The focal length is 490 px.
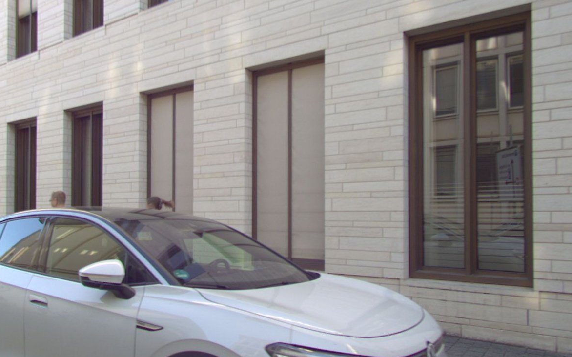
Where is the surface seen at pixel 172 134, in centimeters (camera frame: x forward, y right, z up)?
(866, -206, 77)

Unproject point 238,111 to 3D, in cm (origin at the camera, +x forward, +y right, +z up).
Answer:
(761, -74, 101)

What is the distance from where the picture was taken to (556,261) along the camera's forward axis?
5.49 metres

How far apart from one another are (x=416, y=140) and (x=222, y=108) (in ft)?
9.83

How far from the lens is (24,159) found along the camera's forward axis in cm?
1140

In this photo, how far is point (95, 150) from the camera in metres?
9.84

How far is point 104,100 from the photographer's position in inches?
365

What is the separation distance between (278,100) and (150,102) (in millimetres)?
2723

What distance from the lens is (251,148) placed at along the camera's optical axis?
765cm

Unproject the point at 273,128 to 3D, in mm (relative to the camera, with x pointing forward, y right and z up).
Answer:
(7635, -213, 740)

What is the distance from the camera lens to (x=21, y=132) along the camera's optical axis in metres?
11.4

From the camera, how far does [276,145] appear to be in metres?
7.55

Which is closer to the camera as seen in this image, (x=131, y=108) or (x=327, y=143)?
(x=327, y=143)

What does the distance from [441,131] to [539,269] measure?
2000mm

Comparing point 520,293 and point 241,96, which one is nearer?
point 520,293

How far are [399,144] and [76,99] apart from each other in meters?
6.79

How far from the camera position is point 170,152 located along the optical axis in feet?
28.5

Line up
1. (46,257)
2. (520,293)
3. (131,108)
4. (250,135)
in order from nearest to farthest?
(46,257) < (520,293) < (250,135) < (131,108)

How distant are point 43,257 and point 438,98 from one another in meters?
5.22

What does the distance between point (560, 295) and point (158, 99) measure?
6692mm

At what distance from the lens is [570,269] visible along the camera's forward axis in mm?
5432

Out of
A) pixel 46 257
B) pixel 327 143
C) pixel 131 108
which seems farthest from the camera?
pixel 131 108

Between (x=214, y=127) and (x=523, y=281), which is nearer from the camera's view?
(x=523, y=281)
